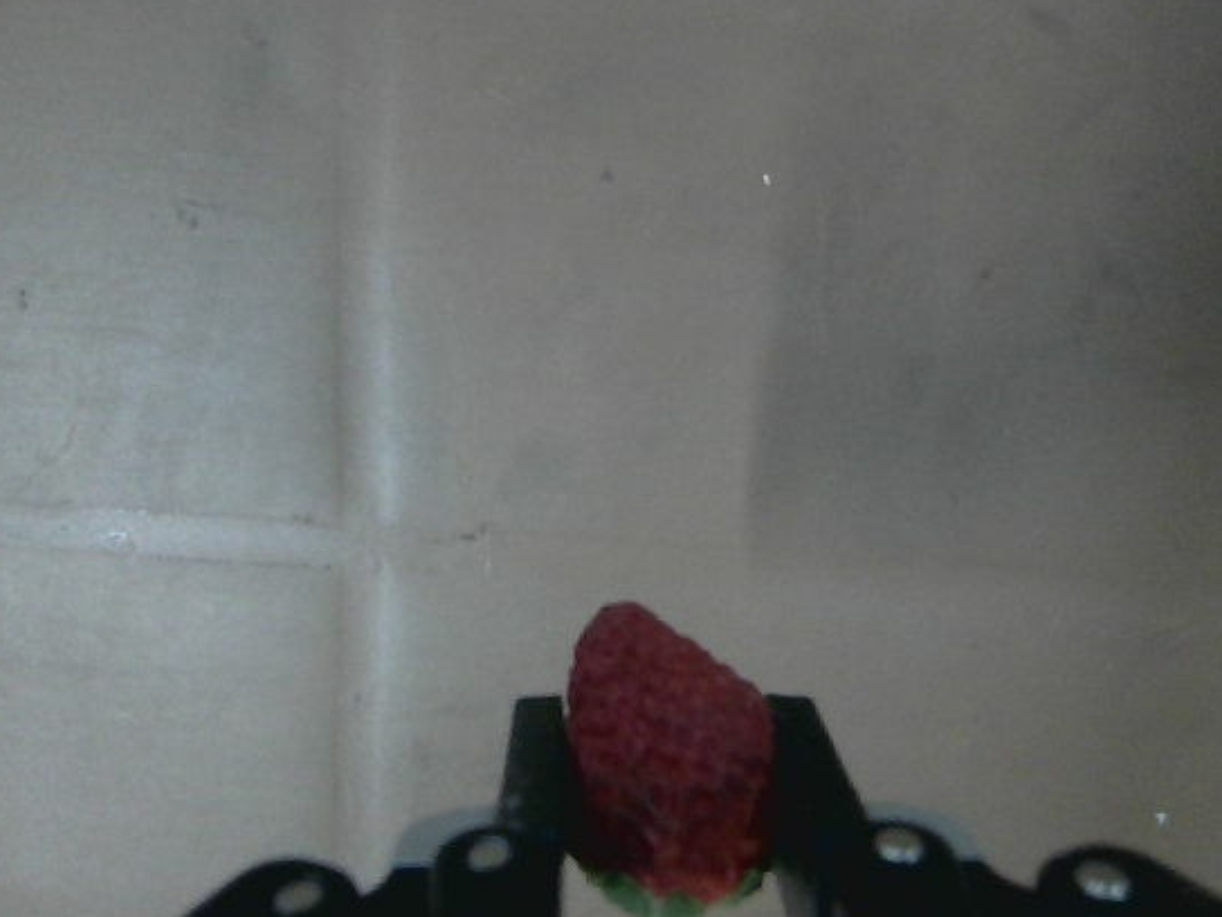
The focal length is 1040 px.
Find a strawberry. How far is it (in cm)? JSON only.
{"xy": [668, 729], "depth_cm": 13.6}
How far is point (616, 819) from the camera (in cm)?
13.1
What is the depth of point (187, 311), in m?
0.210
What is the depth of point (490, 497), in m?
0.217
